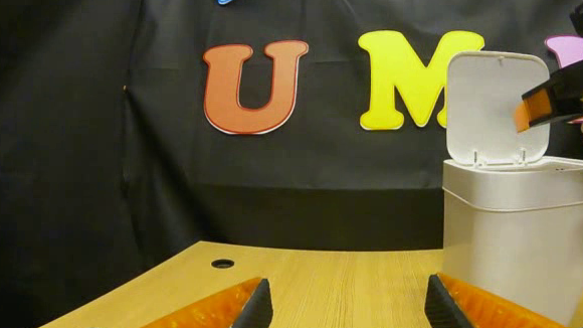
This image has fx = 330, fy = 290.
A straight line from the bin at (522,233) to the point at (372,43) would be 26.4 inches long.
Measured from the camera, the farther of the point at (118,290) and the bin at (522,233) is the point at (118,290).
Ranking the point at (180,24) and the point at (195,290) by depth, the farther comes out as the point at (180,24).
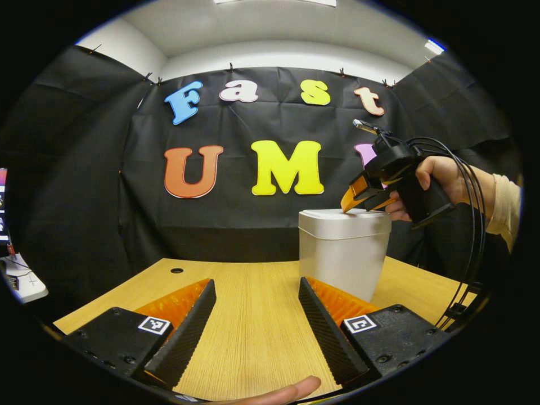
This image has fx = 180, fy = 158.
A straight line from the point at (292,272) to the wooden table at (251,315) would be 12.4 inches long.
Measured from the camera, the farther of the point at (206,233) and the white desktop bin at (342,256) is the point at (206,233).
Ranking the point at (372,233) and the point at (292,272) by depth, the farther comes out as the point at (292,272).
